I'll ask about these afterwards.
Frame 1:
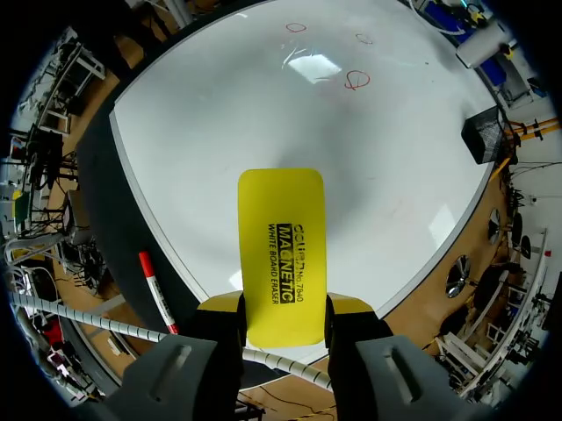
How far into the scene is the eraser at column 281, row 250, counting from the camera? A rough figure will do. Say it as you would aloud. Nine centimetres.
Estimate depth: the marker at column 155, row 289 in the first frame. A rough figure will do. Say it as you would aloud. Twenty centimetres.
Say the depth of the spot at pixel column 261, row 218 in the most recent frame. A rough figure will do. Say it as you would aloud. Nine centimetres.
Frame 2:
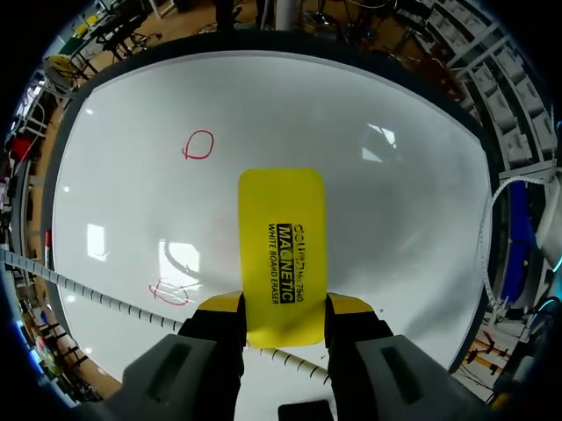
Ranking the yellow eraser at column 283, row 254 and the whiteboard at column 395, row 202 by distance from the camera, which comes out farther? The whiteboard.
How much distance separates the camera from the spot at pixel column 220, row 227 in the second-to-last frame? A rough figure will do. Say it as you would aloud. Twenty centimetres.
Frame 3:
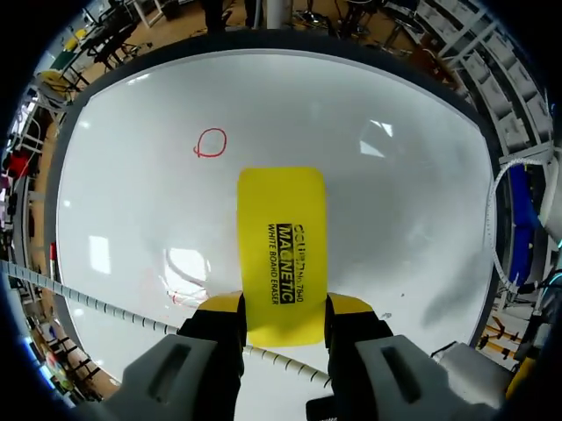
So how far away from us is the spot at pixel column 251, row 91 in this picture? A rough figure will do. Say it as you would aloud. Seventeen centimetres.
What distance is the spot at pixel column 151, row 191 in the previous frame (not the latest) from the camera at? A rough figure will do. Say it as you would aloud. Sixteen centimetres.
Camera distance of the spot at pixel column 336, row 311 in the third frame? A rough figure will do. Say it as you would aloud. Eight centimetres.
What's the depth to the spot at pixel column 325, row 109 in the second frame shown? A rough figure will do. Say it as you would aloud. Seventeen centimetres.
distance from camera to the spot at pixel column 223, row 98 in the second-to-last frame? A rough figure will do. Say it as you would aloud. Seventeen centimetres.
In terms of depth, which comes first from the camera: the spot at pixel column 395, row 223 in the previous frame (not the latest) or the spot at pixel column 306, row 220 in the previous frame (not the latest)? The spot at pixel column 306, row 220 in the previous frame (not the latest).
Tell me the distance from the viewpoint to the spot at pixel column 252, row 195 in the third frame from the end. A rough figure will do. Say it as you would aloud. Nine centimetres.
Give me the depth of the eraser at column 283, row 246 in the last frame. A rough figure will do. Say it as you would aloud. Nine centimetres.
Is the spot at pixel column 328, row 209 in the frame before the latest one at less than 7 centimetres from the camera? Nope.
